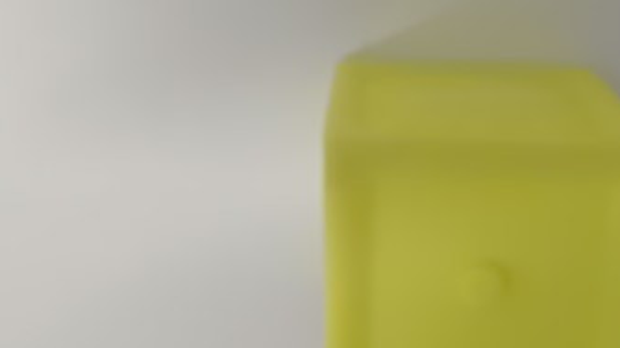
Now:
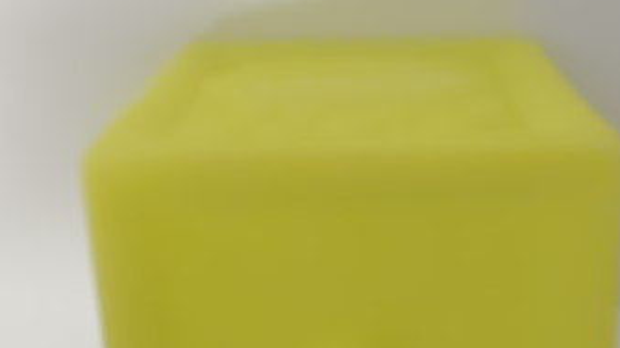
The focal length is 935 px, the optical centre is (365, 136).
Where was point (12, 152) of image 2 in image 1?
[206, 130]
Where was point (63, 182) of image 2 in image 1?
[241, 153]
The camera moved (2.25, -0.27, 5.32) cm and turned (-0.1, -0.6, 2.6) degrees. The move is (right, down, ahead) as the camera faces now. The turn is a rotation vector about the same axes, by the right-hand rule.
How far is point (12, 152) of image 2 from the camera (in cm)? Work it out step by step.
Match in image 1: (206, 130)
Lens distortion: small
With the camera's turn undone = (206, 130) rotated by (0.1, 0.6, -2.6) degrees = (216, 135)
Shift in x = 216 - 12 = 204 px
Pixels from centre = 216 - 365 = -149 px
Depth = (focal length * move right - pixels from centre * move ahead) / shift = (935 * 2.25 - (-149) * 5.32) / 204 = (2103.75 - (-792.68)) / 204 = 2896.43 / 204 = 14.2 cm
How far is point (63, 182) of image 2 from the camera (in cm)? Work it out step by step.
Match in image 1: (241, 153)
Lens distortion: small
With the camera's turn undone = (241, 153) rotated by (0.1, 0.6, -2.6) degrees = (252, 157)
Shift in x = 252 - 63 = 189 px
Pixels from centre = 252 - 365 = -113 px
Depth = (focal length * move right - pixels from centre * move ahead) / shift = (935 * 2.25 - (-113) * 5.32) / 189 = (2103.75 - (-601.16)) / 189 = 2704.91 / 189 = 14.3 cm
